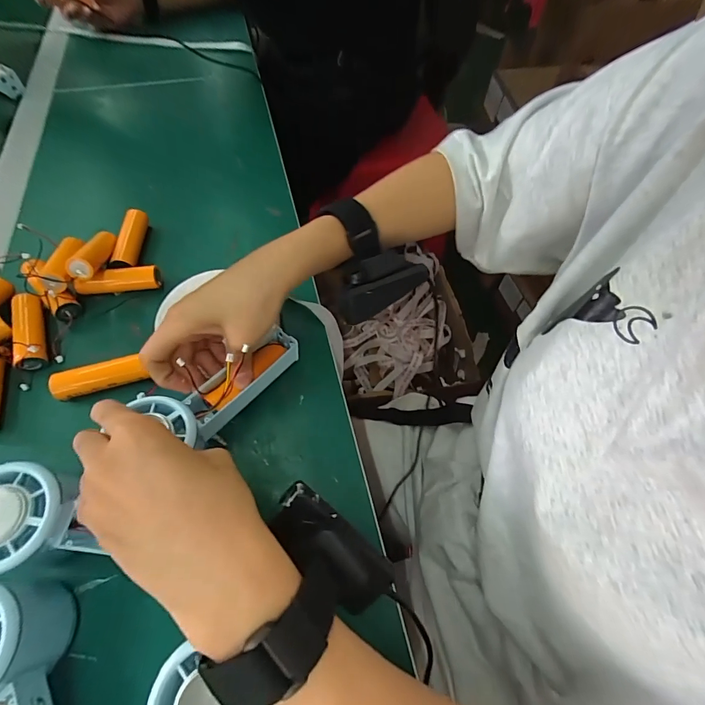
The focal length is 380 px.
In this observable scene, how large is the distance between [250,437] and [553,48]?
1.294 metres

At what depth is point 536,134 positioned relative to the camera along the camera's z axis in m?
0.256

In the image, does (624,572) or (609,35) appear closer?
(624,572)

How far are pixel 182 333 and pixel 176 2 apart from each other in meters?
0.827

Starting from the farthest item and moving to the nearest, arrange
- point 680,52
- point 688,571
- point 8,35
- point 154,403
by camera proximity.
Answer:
point 8,35
point 154,403
point 680,52
point 688,571

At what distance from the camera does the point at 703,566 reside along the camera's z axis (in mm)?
150

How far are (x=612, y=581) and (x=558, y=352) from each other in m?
0.110

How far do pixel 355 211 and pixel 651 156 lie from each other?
17.6 centimetres

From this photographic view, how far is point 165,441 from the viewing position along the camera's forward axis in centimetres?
18.1

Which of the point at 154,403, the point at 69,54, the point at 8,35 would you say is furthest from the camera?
the point at 69,54

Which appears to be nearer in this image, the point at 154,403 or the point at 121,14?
the point at 154,403

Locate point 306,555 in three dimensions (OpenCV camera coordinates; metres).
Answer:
(-0.023, 0.098, 0.188)

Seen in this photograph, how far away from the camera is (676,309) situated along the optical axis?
0.179 m

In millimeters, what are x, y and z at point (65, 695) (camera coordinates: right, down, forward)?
(-168, 199, 229)

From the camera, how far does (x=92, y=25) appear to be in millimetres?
590

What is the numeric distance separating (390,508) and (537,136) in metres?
0.430

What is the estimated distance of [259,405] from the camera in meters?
0.316

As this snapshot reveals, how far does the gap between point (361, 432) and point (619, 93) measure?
45.6cm

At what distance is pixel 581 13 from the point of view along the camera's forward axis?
95.2 centimetres

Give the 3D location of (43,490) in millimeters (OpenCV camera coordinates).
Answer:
(-181, 80, 224)

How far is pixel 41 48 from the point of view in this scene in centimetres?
61.6

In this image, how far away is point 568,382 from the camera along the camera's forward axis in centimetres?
21.0

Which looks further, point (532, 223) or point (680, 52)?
point (532, 223)
